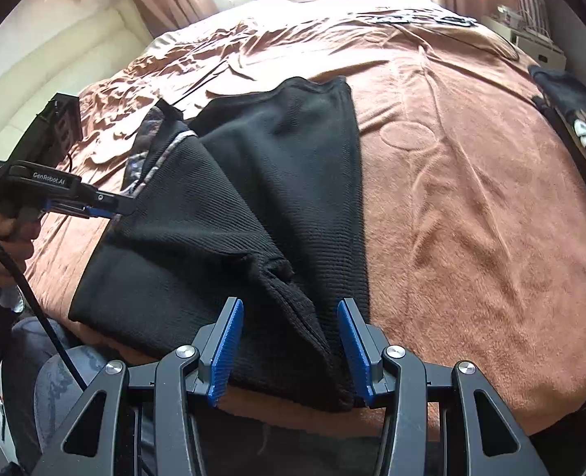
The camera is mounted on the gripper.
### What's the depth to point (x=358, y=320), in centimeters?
10.0 centimeters

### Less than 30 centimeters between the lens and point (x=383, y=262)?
yes

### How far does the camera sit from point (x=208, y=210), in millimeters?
205 millimeters

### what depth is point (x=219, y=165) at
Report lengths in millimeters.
247 millimeters

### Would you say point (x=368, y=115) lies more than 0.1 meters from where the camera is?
yes

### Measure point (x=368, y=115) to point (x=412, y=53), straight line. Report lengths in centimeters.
29.4 centimeters

